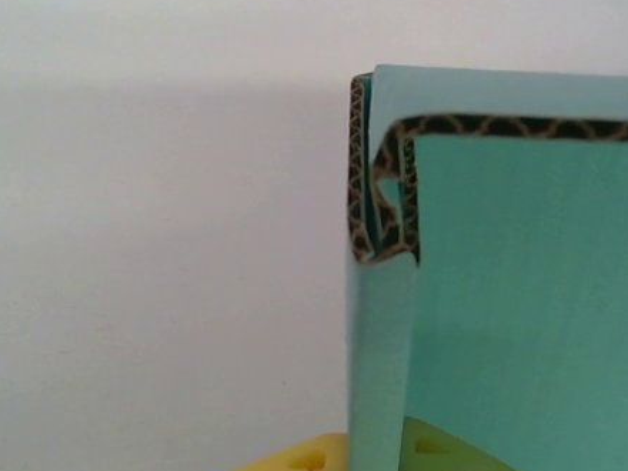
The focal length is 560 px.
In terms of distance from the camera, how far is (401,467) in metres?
0.074

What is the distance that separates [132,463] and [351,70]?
0.617ft

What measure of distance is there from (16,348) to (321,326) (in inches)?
3.82

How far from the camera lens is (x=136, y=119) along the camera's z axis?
22.5cm

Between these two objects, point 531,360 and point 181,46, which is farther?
point 181,46

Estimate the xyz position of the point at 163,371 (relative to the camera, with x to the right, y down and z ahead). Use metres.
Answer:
(-0.048, 0.044, 0.182)

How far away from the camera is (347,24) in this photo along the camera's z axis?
27.8cm

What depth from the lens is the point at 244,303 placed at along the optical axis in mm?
199

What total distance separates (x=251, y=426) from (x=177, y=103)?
0.131 metres

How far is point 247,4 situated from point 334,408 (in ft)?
0.620

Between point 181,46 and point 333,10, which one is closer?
point 181,46

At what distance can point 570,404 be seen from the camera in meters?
0.116

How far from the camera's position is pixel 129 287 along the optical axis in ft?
0.632

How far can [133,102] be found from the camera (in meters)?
0.228

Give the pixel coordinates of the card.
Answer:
[590, 324]

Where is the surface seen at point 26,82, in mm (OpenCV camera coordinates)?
(-109, -58, 222)

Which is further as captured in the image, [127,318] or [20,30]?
[20,30]

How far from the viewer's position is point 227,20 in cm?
26.1
